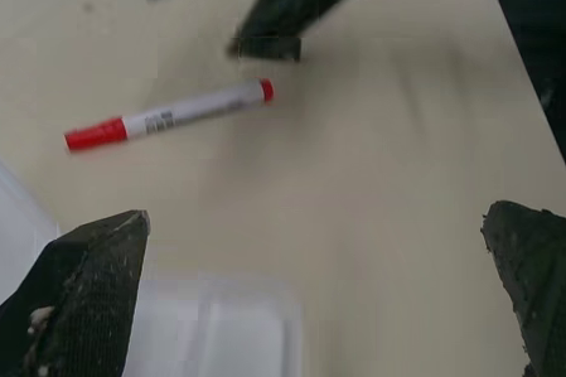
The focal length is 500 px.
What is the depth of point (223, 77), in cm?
33.1
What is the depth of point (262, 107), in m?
0.31
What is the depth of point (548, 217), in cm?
8.5
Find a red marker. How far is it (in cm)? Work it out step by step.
Position in the image: (251, 93)
Edges: (67, 143), (272, 88)
Size in pixels = sqrt((272 - 67)**2 + (143 - 88)**2) = 212 px
True size ~ 12.4 cm
Distance = focal length * true size / size in pixels = 500 * 12.4 / 212 = 29.2 cm
